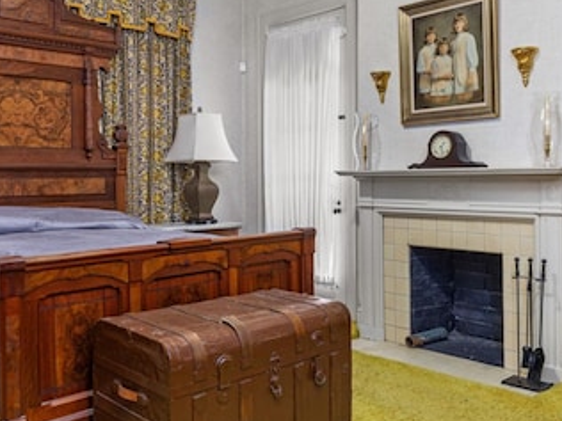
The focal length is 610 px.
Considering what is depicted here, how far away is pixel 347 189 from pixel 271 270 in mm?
1813

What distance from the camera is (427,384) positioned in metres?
3.14

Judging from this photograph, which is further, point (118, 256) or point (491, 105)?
point (491, 105)

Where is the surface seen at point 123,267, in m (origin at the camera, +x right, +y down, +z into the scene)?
(-0.59, 0.21, 2.27)

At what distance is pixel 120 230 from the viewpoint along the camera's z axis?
3.38 meters

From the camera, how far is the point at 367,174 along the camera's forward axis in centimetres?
396

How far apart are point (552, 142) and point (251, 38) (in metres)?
2.85

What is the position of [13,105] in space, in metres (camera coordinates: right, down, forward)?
(-1.76, -0.69, 3.92)

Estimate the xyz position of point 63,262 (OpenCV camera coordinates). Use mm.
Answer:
(-755, 176, 2096)

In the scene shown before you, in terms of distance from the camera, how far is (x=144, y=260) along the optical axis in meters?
2.33

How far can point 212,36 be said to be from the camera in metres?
5.04

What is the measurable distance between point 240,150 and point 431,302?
2172 millimetres

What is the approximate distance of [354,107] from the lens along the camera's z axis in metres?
4.38

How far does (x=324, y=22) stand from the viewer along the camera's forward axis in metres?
4.58

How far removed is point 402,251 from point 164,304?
6.35 ft

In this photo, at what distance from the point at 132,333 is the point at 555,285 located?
2308mm

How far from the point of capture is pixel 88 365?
2.20 meters

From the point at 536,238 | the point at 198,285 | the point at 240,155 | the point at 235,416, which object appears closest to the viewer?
the point at 235,416

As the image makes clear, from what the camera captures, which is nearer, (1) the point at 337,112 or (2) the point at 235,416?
(2) the point at 235,416

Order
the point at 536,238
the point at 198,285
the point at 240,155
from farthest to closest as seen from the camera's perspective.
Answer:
the point at 240,155 > the point at 536,238 > the point at 198,285

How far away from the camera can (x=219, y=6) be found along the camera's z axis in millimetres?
5090

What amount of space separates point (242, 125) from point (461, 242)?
2.36m

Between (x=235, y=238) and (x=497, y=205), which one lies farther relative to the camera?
(x=497, y=205)
